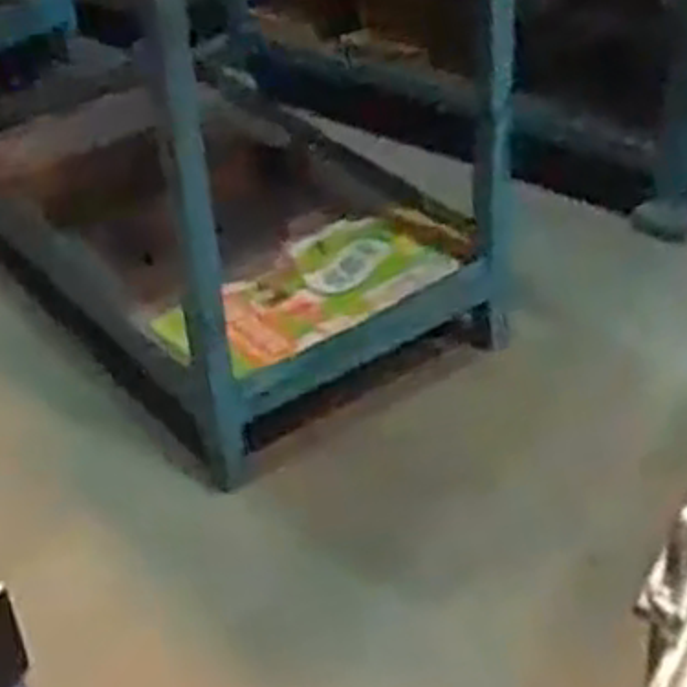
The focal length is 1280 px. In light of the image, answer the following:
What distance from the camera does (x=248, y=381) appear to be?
66.84 inches

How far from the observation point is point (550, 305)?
184.2 centimetres

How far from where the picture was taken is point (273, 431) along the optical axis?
175.5cm

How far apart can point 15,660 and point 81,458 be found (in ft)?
5.296

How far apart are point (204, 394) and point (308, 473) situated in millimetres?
257

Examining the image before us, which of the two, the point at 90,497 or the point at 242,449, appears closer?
the point at 242,449

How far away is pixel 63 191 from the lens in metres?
1.979

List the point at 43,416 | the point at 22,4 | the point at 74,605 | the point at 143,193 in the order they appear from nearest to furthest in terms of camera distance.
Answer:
1. the point at 74,605
2. the point at 143,193
3. the point at 43,416
4. the point at 22,4

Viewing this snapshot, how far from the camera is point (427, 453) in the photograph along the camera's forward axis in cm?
183.3

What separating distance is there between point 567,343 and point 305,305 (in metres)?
0.390

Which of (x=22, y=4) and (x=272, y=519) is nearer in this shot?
(x=272, y=519)

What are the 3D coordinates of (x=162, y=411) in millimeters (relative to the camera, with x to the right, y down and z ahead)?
(-247, 92, 1756)

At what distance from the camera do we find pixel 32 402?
7.225 ft

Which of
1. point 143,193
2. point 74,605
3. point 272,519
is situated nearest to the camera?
point 74,605

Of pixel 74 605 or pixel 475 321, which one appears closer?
pixel 74 605

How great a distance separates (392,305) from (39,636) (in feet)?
2.133

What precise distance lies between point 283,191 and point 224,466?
668 mm

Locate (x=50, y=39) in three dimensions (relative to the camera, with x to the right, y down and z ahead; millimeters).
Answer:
(-653, -677, 2842)

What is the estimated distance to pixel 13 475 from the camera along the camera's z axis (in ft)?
7.209

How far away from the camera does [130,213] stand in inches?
75.84

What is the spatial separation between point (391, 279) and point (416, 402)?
0.601 ft

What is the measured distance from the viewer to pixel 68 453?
215.1 centimetres

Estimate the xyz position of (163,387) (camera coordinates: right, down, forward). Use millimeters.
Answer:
(-237, 58, 1699)
